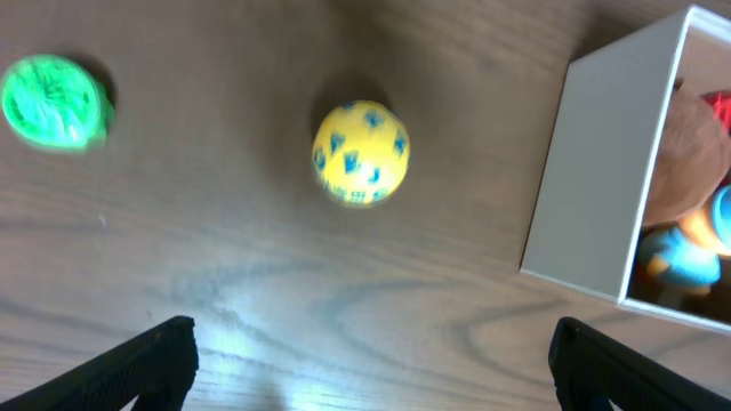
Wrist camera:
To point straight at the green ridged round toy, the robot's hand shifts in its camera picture up.
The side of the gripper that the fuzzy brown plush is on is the right.
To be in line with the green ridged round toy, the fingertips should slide 7in to the left.
